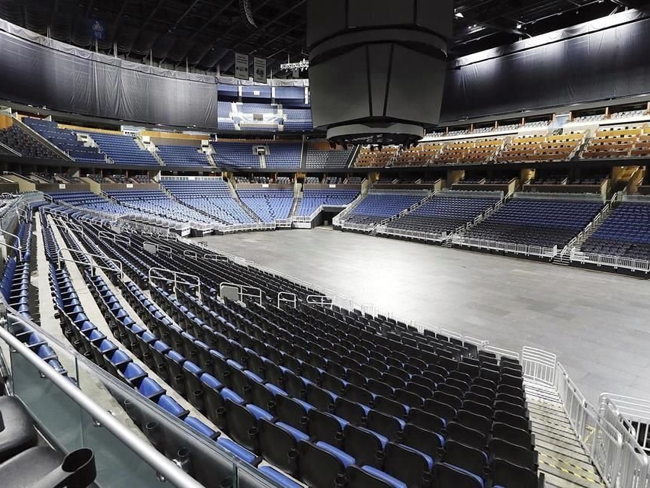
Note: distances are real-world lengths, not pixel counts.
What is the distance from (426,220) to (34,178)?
29.3 meters

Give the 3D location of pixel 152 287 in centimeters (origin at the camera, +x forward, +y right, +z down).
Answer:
(966, -469, 119)

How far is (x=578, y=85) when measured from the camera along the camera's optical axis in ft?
75.5

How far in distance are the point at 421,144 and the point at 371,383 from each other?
34847mm

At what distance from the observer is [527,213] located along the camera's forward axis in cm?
2580

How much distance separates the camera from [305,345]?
285 inches

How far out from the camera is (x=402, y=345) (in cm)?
842

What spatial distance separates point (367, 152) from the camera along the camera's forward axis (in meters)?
41.1

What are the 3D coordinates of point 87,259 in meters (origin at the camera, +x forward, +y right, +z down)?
(11.25, -7.56, 0.50)

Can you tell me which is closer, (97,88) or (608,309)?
(608,309)

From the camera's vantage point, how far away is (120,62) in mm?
30906

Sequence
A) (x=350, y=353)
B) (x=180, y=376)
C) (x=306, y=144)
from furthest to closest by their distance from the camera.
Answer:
(x=306, y=144) → (x=350, y=353) → (x=180, y=376)

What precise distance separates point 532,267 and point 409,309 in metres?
10.5

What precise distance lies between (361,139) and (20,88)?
1134 inches

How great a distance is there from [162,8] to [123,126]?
24.0 meters

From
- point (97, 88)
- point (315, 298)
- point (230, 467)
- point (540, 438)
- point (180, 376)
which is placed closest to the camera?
point (230, 467)

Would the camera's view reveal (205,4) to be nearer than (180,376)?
No

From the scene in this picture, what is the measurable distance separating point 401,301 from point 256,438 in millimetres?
10167

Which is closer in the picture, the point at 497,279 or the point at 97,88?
the point at 497,279

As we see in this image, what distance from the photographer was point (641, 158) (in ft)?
72.3

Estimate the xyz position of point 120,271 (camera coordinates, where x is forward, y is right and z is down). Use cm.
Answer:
(1024, -589, 78)

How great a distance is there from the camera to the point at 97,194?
29828 millimetres

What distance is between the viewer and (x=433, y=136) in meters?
37.0
